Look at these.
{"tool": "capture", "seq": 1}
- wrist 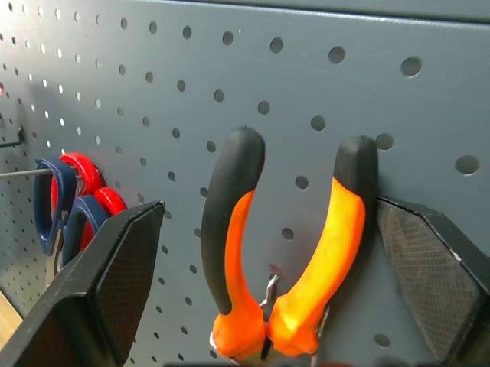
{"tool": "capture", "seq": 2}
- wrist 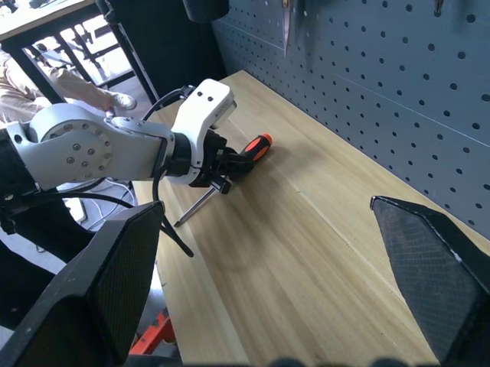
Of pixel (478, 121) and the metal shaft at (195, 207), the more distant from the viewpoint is the metal shaft at (195, 207).
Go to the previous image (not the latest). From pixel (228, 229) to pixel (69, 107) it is seventeen centimetres.
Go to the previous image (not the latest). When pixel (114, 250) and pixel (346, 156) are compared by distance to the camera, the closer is pixel (114, 250).
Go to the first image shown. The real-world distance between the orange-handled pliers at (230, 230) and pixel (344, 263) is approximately four centimetres.
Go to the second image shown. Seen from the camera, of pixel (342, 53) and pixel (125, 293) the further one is pixel (342, 53).
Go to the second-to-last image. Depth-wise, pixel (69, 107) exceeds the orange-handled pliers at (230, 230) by twelve centimetres.
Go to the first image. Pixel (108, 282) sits seven centimetres from the camera.
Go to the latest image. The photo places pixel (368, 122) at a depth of thirty-four centimetres.
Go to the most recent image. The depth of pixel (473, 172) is twenty-five centimetres.
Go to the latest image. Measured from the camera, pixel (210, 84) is thirty-two centimetres away.
